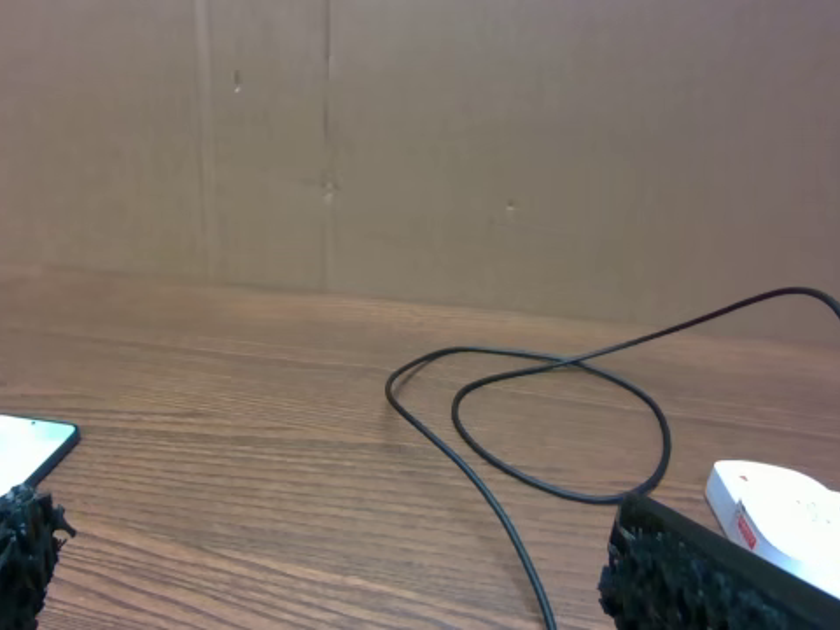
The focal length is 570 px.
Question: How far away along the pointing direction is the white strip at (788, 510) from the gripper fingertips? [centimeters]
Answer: About 14.7 centimetres.

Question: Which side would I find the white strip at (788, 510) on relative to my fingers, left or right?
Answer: Right.

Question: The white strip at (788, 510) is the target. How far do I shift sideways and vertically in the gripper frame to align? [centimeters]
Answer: 22.7 centimetres right and 13.8 centimetres down.

